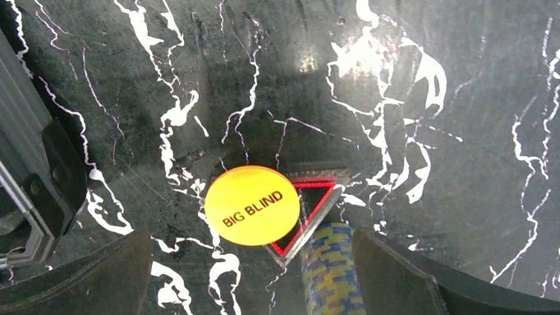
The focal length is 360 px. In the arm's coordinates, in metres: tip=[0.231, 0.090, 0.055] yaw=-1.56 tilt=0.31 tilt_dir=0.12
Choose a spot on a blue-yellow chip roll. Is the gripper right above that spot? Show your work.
Blue-yellow chip roll: pixel (331, 291)
Spot straight below the gripper: (242, 191)
Offset right in the picture ≈ 0.043 m
Offset up in the picture ≈ -0.034 m
Picture right, in the arm's axes = (cos(yaw), sin(yaw)) = (cos(-1.56), sin(-1.56)) = (0.011, -1.000)
Picture up, in the arm's axes = (-sin(yaw), cos(yaw)) = (1.000, 0.011)
Move = offset right × picture right + offset up × picture up = 0.043 × (0.011, -1.000) + (-0.034) × (1.000, 0.011) = (-0.034, -0.043) m
Target = tip + move = (0.231, 0.090) + (-0.034, -0.043) = (0.197, 0.047) m
Length of the move = √((-0.034)² + (-0.043)²) = 0.055 m
Lined up (within 0.02 m)? 0.055 ≥ 0.02, so no
